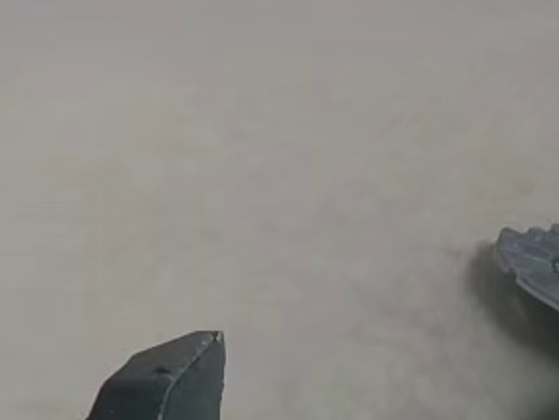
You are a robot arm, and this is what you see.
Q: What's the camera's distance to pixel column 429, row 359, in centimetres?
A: 19.4
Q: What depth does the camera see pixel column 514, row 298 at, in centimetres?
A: 22.1
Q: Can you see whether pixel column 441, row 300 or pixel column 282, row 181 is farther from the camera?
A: pixel column 282, row 181
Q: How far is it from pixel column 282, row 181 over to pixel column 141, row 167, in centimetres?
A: 4.4
